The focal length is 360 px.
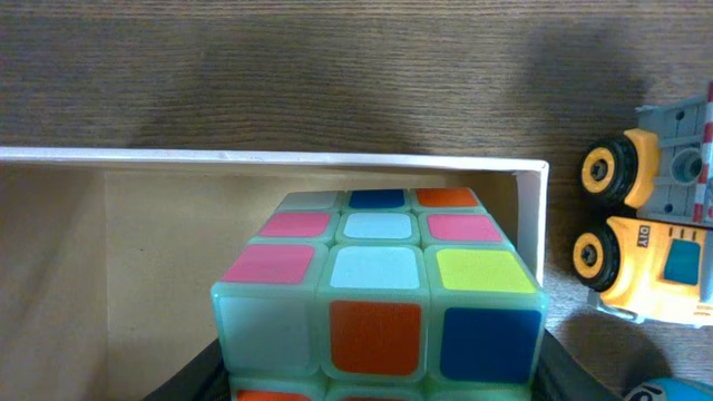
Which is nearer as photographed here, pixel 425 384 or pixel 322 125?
pixel 425 384

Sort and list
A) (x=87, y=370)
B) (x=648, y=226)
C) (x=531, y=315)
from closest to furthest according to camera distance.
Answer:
(x=531, y=315) < (x=648, y=226) < (x=87, y=370)

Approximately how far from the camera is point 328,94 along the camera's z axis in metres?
0.192

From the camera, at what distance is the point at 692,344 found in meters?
0.199

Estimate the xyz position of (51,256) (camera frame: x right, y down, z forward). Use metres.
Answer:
(-0.132, 0.025, 0.157)

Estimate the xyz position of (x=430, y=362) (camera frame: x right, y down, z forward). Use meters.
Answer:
(0.014, 0.030, 0.067)

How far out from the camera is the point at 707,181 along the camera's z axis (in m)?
0.129

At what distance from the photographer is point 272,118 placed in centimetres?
19.2

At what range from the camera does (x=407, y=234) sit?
0.084 meters

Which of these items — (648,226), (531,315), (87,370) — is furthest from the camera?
(87,370)

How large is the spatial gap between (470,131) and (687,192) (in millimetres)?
93

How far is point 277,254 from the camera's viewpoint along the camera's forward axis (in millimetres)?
77

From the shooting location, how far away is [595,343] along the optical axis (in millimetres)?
198

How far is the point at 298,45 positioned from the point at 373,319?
0.166 meters

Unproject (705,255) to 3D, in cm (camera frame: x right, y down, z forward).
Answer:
(13.0, 2.1, 13.2)

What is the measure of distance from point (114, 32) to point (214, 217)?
112mm

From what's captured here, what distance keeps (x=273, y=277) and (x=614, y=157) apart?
0.562ft

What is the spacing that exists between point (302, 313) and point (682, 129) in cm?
17.1

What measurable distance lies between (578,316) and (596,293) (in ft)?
0.101

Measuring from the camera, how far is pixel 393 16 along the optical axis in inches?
7.49

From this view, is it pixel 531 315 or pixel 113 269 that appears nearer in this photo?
pixel 531 315

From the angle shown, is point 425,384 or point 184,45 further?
point 184,45

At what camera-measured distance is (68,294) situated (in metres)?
0.167
